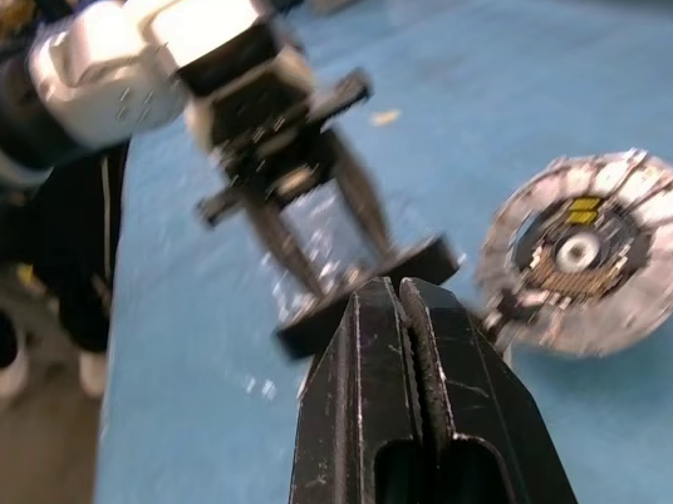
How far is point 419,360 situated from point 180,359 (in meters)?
0.26

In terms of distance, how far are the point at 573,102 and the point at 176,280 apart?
342 mm

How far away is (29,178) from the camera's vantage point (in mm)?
273

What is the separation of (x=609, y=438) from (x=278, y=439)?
14.4 centimetres

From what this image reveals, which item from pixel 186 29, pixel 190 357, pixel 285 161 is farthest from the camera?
pixel 190 357

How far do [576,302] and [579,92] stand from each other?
0.28 meters

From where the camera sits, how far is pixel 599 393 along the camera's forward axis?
0.681ft

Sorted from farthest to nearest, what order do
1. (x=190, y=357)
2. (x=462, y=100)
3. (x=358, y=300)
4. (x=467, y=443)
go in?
(x=462, y=100), (x=190, y=357), (x=358, y=300), (x=467, y=443)

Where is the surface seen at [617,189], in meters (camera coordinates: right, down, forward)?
(0.115, -0.025, 0.201)

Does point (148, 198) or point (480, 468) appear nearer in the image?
point (480, 468)

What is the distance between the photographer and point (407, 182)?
0.38 m

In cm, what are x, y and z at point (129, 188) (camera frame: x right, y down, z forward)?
(-22.4, -6.8, 53.9)

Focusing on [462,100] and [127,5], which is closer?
[127,5]

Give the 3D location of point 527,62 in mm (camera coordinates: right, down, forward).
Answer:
(183, -182, 472)

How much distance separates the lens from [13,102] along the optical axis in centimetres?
24.2

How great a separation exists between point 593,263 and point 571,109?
0.24 m

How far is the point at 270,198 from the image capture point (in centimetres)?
22.3

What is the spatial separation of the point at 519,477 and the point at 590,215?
178 millimetres

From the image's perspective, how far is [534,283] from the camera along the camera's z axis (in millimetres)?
213

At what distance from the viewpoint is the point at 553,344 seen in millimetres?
194

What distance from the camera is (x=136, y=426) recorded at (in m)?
0.28

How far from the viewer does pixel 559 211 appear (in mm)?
218
